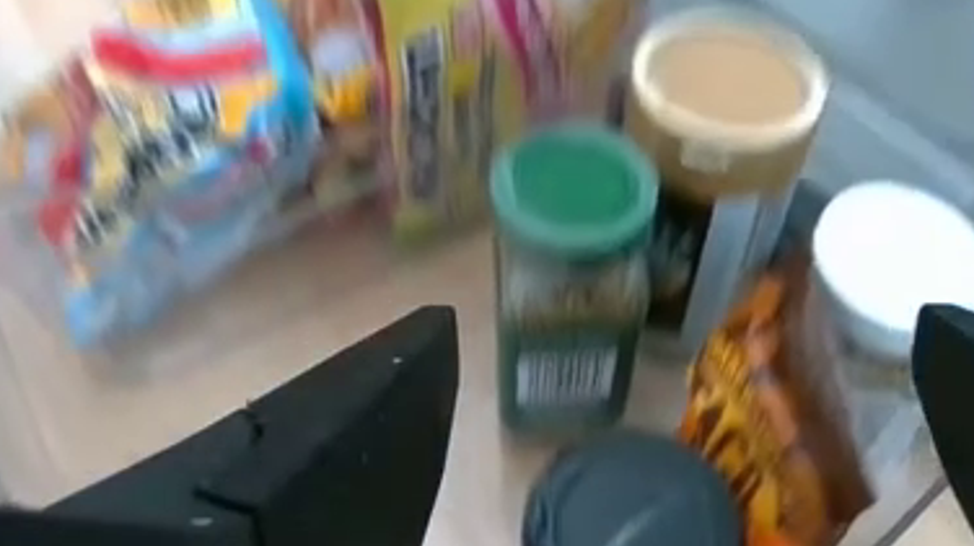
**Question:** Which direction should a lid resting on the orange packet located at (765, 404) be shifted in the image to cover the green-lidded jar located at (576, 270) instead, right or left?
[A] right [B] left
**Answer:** B

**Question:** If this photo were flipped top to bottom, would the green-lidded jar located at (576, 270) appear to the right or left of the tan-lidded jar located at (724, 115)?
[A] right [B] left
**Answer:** B

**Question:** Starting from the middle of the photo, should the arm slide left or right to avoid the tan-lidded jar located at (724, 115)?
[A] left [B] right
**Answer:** A

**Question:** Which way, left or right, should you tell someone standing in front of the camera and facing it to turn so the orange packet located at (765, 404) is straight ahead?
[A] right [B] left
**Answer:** B

